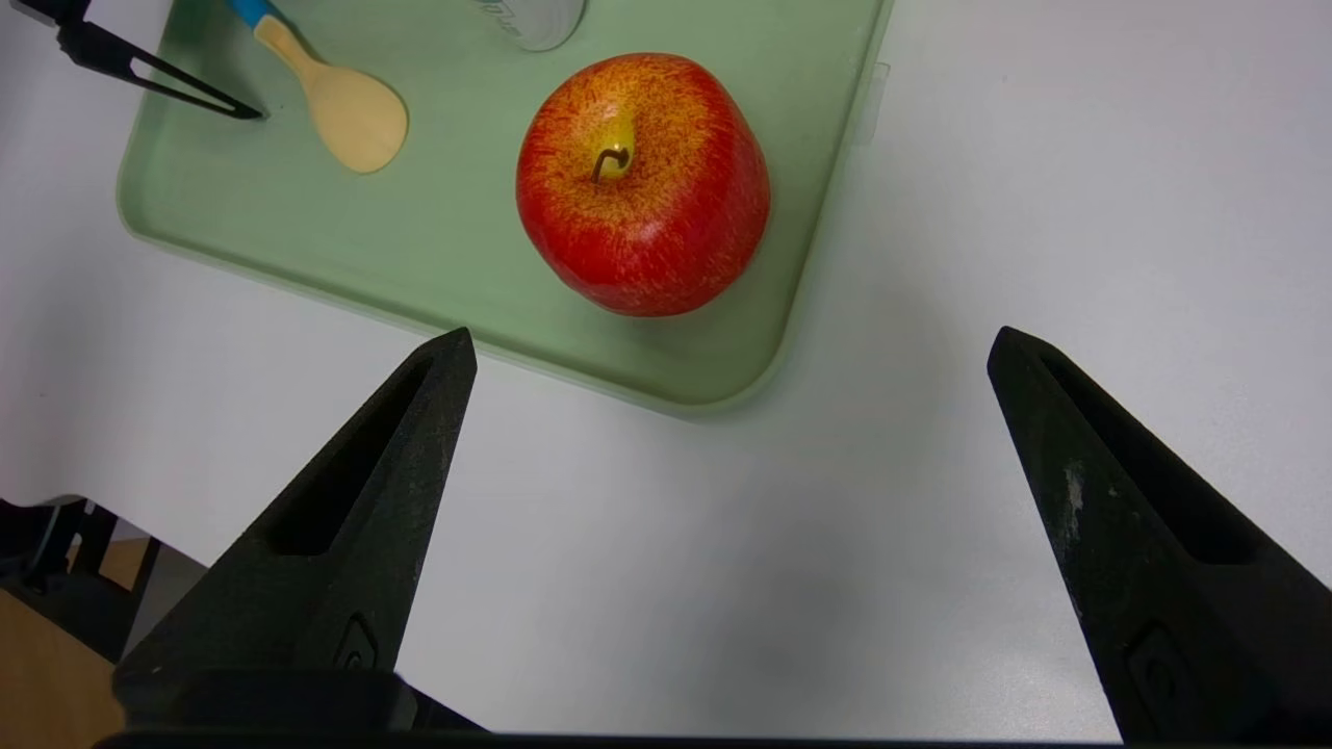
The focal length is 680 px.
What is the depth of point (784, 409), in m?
0.238
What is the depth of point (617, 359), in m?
0.261
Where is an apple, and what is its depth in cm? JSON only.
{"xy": [642, 181], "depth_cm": 18.7}
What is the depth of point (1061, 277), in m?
0.213
